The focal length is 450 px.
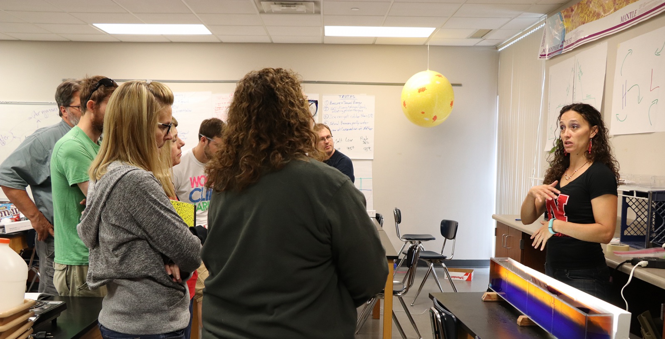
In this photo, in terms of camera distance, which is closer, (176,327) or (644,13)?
(176,327)

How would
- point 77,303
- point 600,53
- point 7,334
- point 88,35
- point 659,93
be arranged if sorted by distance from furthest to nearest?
point 88,35 → point 600,53 → point 659,93 → point 77,303 → point 7,334

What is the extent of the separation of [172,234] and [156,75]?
4.67 meters

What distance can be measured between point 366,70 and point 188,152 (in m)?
3.11

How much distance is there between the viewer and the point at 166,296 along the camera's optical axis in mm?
1284

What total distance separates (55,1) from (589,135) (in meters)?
4.24

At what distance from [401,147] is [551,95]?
1.89 meters

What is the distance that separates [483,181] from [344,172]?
247 centimetres

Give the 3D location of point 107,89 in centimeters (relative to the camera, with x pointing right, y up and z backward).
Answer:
(-79, 28, -159)

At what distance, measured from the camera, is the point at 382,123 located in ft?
18.0

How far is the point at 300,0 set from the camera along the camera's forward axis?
13.1ft

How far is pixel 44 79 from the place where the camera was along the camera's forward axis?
17.5 feet

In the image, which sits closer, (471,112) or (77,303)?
(77,303)

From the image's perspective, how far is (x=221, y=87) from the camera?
17.8 ft

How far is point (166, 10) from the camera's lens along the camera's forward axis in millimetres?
4164

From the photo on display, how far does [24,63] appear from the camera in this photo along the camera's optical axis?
533 cm

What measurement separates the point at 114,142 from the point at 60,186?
18.0 inches

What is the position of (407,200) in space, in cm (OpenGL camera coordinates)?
(91, -38, -554)

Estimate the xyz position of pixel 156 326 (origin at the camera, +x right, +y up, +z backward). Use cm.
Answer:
(-49, -44, -127)

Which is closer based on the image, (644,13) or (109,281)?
(109,281)

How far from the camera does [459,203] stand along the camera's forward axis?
553 cm

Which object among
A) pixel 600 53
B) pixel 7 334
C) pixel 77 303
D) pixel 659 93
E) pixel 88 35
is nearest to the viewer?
pixel 7 334

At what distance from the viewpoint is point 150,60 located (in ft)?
17.7
